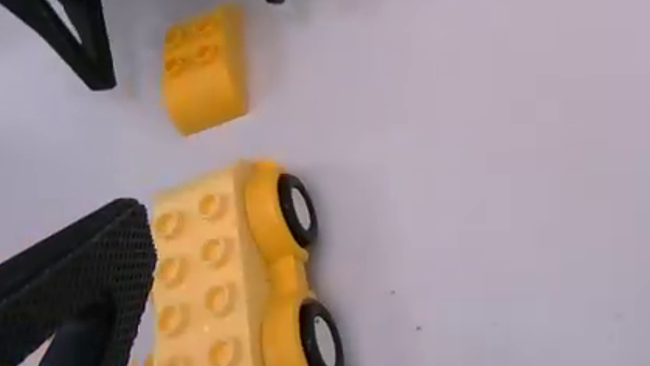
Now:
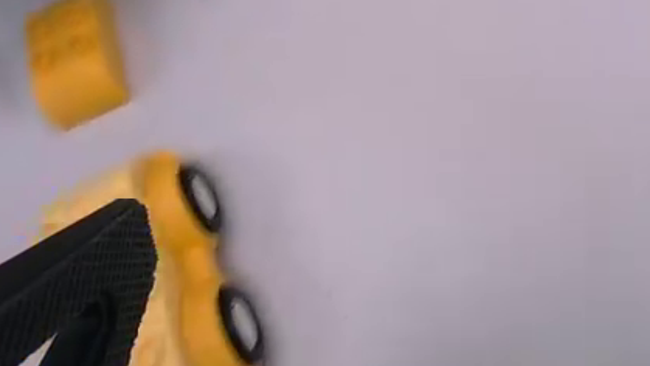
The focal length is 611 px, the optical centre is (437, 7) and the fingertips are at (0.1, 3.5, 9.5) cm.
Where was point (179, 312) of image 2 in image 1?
[261, 320]
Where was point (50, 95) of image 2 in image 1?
[175, 99]
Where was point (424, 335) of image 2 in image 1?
out of view
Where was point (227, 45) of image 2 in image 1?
[337, 66]
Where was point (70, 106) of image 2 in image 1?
[192, 111]
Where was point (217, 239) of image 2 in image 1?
[309, 253]
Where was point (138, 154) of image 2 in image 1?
[243, 162]
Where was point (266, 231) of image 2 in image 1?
[356, 252]
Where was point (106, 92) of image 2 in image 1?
[225, 101]
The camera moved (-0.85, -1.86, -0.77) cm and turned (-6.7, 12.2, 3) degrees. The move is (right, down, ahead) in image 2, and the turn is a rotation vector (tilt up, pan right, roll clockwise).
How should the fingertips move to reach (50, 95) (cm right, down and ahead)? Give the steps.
In image 1: (175, 99)
Lens distortion: small
With the camera's turn undone = (175, 99) rotated by (6.7, -12.2, -3) degrees = (12, 52)
Disparity in y = 52 - 95 = -43 px
Pixels from centre = 52 - 7 = 45 px
Depth = (focal length * move down - pixels from centre * move ahead) / disparity = (611 * (-1.86) - 45 * (-0.77)) / (-43) = (-1136.46 - (-34.65)) / (-43) = -1101.81 / (-43) = 25.6 cm
Right of the camera ~ -16.5 cm
Down from the camera ~ 3.8 cm
From the fingertips = (right, down, depth) - fingertips = (-16.5, 3.8, 25.6) - (0.1, 3.5, 9.5) = (-16.6, 0.3, 16.1) cm
Between the fingers? no
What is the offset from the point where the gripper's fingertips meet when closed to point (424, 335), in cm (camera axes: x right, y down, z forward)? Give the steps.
In image 1: out of view, so can't triangulate
Depth by eye ~ 21.2 cm
Right of the camera = (x - centre x) * depth / focal length = (424 - 437) * 21.2 / 611 = -0.5 cm
Down from the camera = (y - centre y) * depth / focal length = (335 - 7) * 21.2 / 611 = 11.4 cm
From the fingertips = (right, down, depth) - fingertips = (-0.5, 11.4, 21.2) - (0.1, 3.5, 9.5) = (-0.6, 7.9, 11.7) cm
Between the fingers? no
